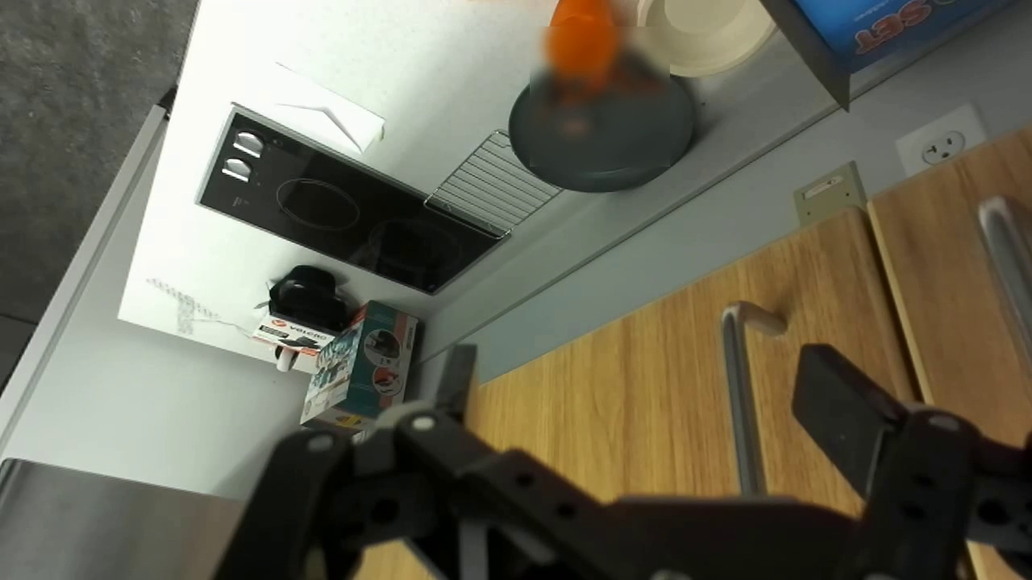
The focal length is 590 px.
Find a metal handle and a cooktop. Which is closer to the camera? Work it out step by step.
Metal handle: at (743, 312), depth ≈ 20.4 cm
Cooktop: at (288, 186), depth ≈ 104.4 cm
Depths: 20.4 < 104.4
Closer: metal handle
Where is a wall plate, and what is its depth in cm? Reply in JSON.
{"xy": [833, 192], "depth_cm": 67.4}
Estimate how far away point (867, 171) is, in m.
0.649
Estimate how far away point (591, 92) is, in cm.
80.2
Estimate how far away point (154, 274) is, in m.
1.363
